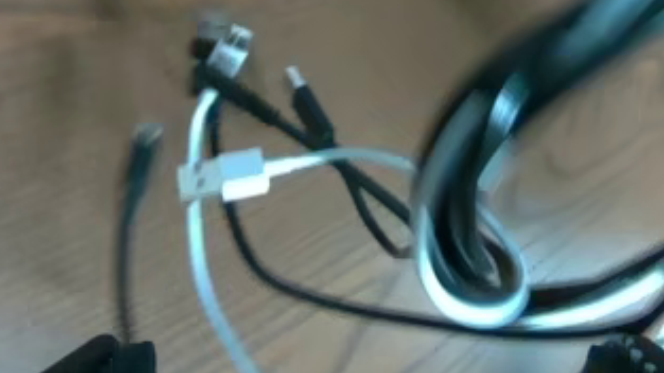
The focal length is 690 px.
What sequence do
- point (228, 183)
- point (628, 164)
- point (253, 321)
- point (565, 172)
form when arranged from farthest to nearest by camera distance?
point (628, 164), point (565, 172), point (253, 321), point (228, 183)

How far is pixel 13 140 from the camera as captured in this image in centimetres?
26.5

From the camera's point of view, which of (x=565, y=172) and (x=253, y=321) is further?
(x=565, y=172)

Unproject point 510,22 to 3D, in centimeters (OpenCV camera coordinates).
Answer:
(14.4, -13.2, 53.8)

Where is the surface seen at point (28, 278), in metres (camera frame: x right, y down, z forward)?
(-0.114, 0.034, 0.270)

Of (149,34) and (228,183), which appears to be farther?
(149,34)

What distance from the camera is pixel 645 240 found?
73.8 cm

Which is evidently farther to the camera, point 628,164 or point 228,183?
point 628,164

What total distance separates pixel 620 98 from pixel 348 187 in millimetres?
433

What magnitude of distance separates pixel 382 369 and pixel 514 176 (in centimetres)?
19.9

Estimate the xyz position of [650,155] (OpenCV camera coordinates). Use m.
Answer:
(0.361, -0.035, 0.759)

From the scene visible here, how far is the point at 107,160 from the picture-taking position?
0.292 metres

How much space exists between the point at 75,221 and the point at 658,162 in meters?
0.690

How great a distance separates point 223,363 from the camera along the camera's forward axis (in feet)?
1.096

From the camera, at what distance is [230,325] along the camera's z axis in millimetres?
337

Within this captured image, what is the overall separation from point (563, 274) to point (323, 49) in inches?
12.91

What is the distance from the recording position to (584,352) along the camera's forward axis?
623 millimetres

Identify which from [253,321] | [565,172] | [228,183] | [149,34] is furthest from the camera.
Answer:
[565,172]

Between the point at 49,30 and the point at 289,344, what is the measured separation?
191 millimetres

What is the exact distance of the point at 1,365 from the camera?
26.2 centimetres

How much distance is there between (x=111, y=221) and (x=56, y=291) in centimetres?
3.4

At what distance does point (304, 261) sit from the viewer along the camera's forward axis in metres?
0.372

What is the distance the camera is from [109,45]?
0.292m
